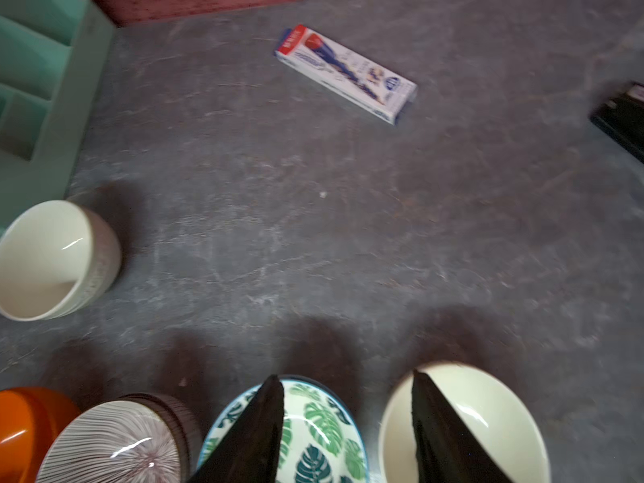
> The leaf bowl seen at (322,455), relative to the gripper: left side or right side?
left
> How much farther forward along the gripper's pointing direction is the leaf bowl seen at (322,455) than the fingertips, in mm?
70
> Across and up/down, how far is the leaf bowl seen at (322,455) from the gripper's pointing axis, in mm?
left: 19, down: 178
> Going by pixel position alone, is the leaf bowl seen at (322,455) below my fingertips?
yes
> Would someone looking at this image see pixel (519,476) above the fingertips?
no
